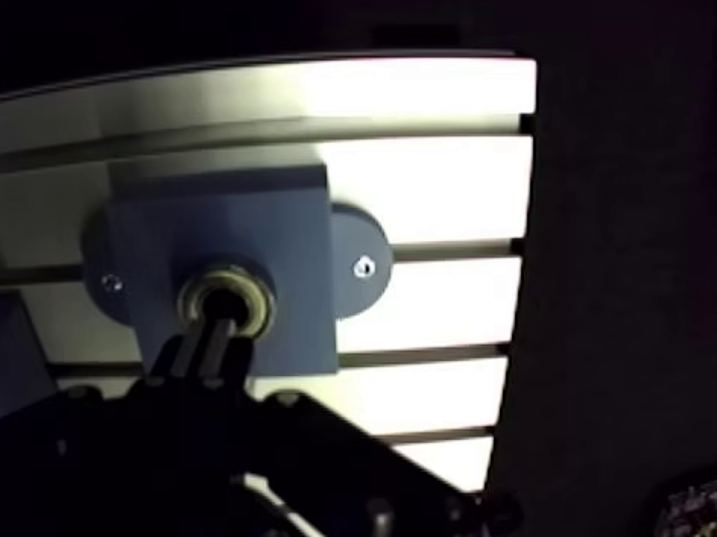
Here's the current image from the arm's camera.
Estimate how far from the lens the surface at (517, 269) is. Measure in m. 0.23m
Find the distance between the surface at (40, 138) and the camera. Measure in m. 0.19m
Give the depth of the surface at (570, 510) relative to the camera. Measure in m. 1.78m
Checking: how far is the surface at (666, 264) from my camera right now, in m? 1.31m
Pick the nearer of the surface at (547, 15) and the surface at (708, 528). the surface at (547, 15)
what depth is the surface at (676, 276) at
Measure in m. 1.33m
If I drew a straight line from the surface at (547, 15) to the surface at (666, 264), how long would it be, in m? 0.69m
